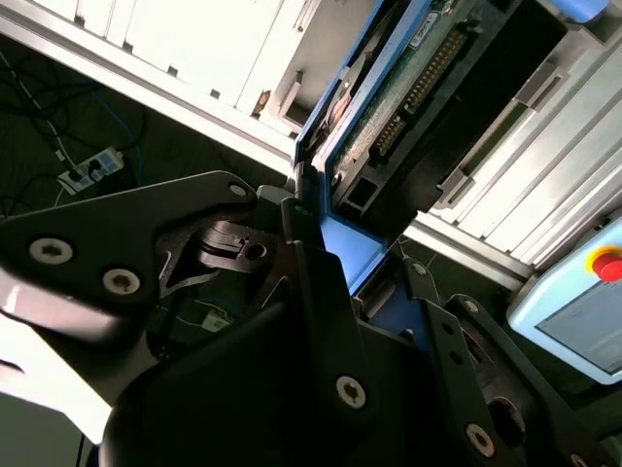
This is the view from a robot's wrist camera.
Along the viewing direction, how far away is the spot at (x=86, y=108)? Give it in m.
1.169
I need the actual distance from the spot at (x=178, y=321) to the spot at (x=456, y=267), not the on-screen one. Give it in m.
1.160
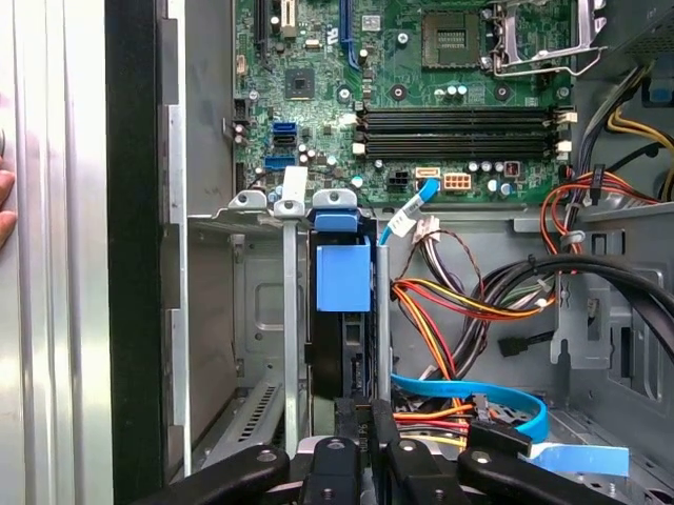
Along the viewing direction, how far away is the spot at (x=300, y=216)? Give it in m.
0.163
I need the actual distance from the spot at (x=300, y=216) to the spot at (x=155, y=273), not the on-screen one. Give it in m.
0.057
